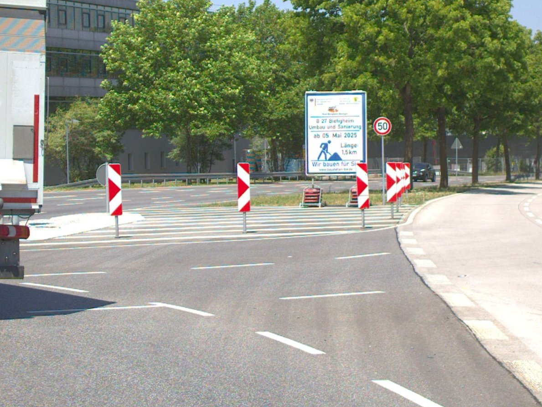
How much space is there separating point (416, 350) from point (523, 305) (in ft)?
14.7

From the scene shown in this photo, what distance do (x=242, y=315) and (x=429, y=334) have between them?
87.1 inches

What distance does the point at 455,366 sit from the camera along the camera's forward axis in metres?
11.5

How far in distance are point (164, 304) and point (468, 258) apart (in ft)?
30.2

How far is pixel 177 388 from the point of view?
10201 mm

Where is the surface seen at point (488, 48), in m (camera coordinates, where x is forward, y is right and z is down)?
(70.18, 9.77, -6.91)

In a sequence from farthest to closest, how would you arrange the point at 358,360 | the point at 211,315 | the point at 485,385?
1. the point at 211,315
2. the point at 358,360
3. the point at 485,385

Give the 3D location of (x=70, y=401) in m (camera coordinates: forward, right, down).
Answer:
(9.66, -1.24, 1.22)

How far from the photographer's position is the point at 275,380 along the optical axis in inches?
416

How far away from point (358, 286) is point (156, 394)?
890 centimetres

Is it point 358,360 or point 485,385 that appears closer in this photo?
point 485,385

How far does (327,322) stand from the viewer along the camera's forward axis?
14465 millimetres

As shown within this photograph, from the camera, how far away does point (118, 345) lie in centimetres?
1256

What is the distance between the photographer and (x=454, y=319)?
589 inches

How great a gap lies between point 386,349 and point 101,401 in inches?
138

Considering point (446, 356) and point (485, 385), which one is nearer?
point (485, 385)

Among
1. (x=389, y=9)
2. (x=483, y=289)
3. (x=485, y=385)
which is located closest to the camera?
(x=485, y=385)

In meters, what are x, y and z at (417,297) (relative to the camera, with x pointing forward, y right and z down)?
(17.24, 1.61, 1.03)

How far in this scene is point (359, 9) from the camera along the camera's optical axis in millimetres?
70038

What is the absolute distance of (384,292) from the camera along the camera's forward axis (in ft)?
58.1

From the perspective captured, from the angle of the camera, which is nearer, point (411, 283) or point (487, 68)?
point (411, 283)

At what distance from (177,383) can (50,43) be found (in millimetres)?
4424

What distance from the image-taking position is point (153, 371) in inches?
432
